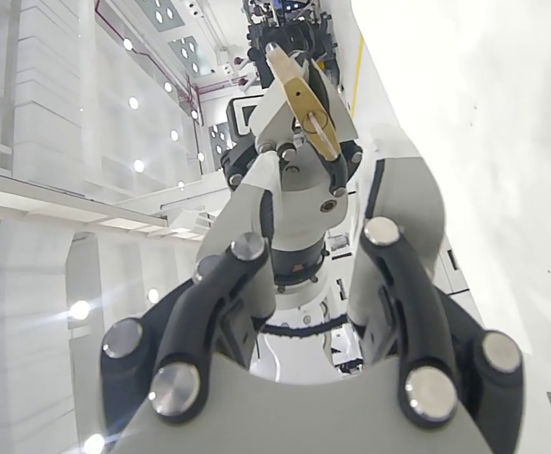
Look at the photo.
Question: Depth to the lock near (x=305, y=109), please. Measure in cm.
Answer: 15.6 centimeters.

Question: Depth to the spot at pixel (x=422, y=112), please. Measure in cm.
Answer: 43.8 centimeters.

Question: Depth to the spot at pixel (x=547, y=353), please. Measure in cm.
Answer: 34.8 centimeters.

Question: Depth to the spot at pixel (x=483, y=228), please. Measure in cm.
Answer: 38.9 centimeters.

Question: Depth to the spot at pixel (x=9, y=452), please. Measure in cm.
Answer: 322.2 centimeters.

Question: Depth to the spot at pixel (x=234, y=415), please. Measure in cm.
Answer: 6.4 centimeters.

